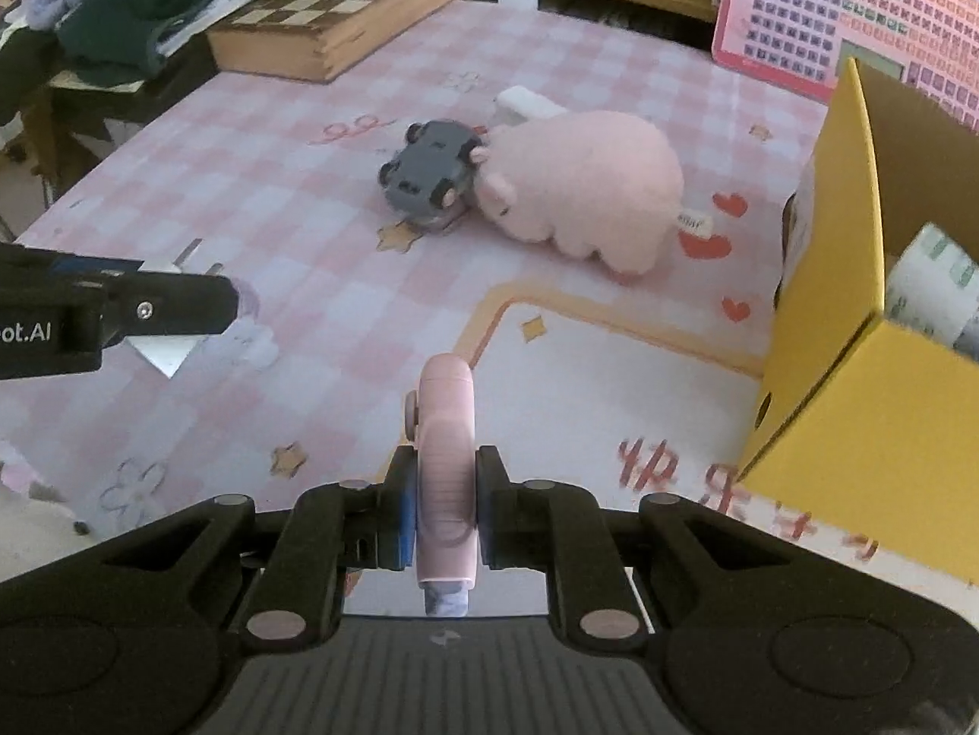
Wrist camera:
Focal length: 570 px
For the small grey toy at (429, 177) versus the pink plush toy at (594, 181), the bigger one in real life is the pink plush toy.
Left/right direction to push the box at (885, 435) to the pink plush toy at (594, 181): left.
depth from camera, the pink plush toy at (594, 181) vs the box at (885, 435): farther
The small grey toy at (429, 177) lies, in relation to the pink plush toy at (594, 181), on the left side of it in the image.
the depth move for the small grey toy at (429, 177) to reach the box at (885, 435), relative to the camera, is closer
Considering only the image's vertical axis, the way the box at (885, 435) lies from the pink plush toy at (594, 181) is down.
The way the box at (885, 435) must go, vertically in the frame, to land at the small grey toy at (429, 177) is up.
